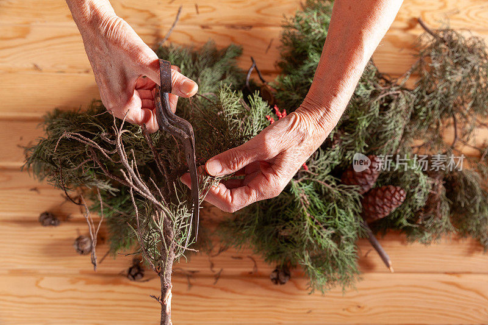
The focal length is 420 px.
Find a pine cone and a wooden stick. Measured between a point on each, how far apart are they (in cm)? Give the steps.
Pine cone: pixel (382, 202), depth ≈ 45.2 cm
Wooden stick: pixel (378, 247), depth ≈ 49.8 cm
Gap across the image ≈ 5.9 cm
Depth gap = 49.8 - 45.2 = 4.6 cm
Total distance = √(gap across the image² + depth gap²) = √(5.9² + 4.6²) = 7.5 cm
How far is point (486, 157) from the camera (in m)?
0.526
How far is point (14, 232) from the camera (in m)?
0.502
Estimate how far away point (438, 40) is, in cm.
48.3
